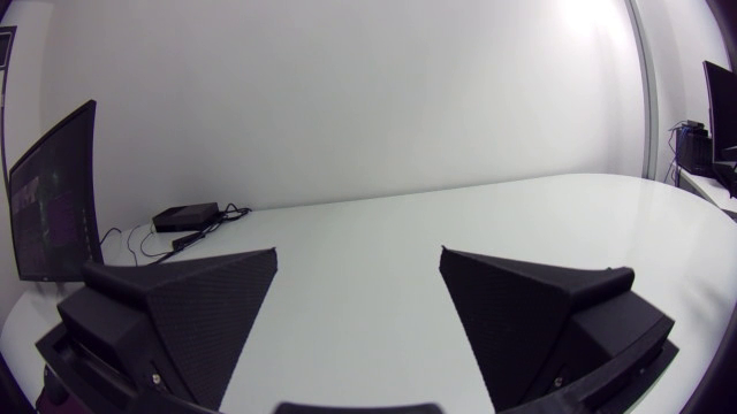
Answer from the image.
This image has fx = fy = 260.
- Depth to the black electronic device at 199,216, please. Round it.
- 69cm
